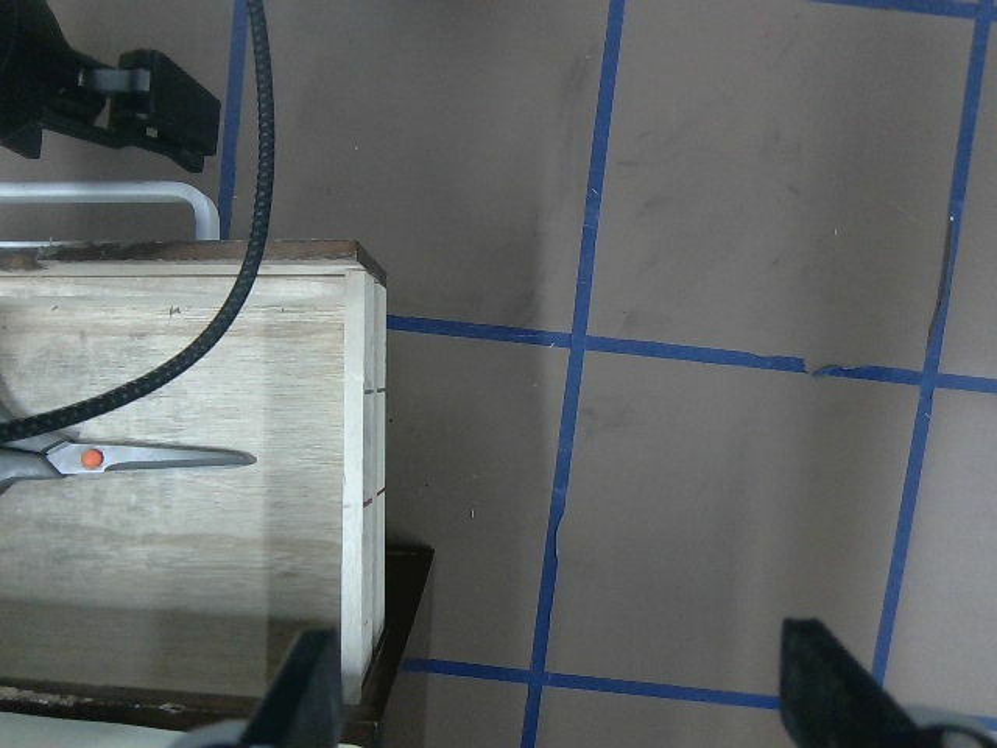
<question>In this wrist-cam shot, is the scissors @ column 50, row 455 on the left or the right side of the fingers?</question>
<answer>left</answer>
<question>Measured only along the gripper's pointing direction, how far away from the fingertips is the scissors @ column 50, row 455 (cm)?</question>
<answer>21.1</answer>
